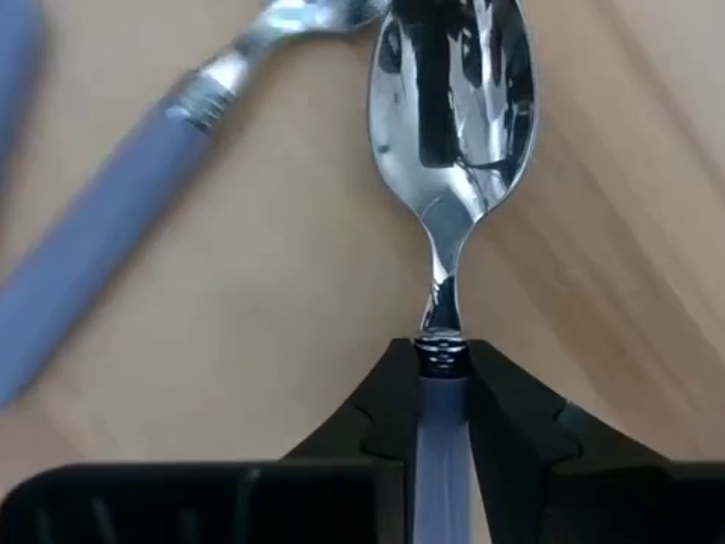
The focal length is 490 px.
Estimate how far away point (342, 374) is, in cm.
12.0
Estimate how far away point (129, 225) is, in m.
0.11
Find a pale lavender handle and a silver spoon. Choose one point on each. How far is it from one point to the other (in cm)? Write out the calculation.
Pale lavender handle: at (0, 349), depth ≈ 11.3 cm
Silver spoon: at (453, 77), depth ≈ 9.7 cm
Gap in the image plane ≈ 11.8 cm
Depth gap = 11.3 - 9.7 = 1.6 cm
Total distance = √(gap in the image plane² + depth gap²) = √(11.8² + 1.6²) = 11.9 cm
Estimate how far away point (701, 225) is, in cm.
11.5
